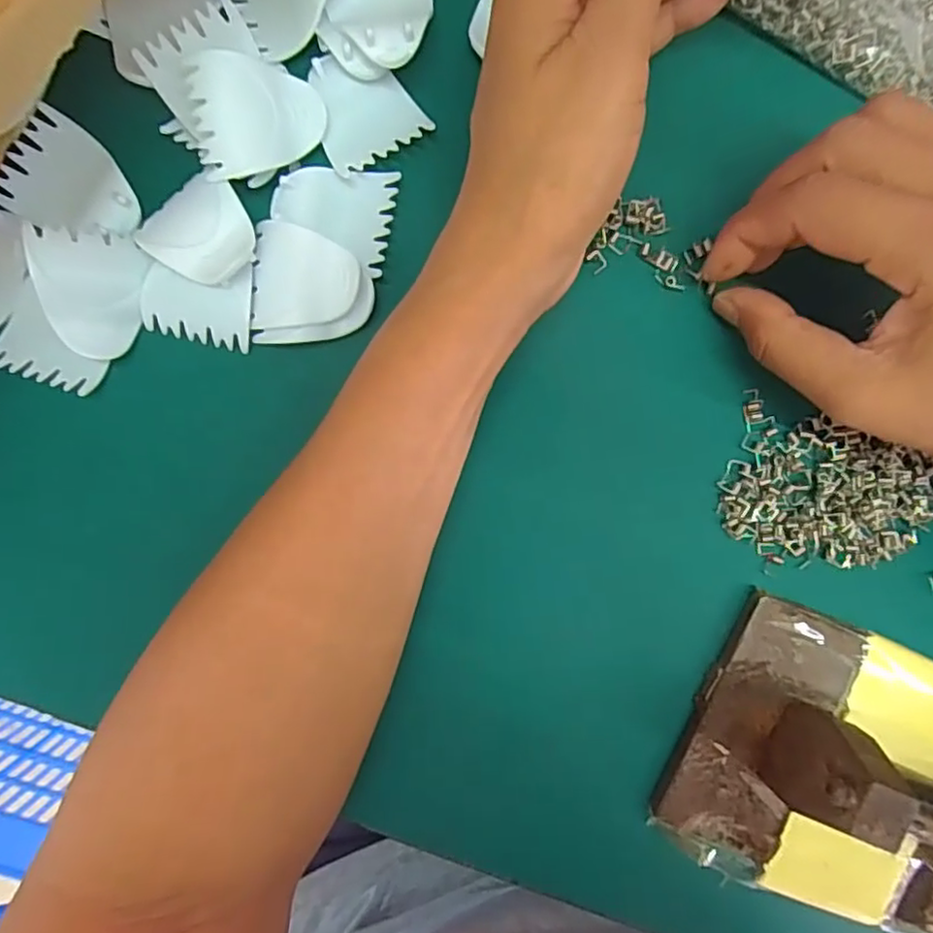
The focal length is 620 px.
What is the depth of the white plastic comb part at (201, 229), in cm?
22.6
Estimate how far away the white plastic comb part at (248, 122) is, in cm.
22.4
